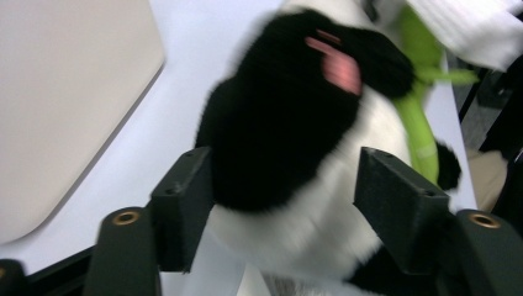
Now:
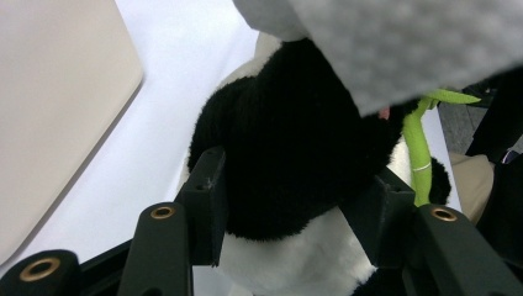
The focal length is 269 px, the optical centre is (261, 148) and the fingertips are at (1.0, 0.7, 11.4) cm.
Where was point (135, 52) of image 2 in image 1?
[158, 35]
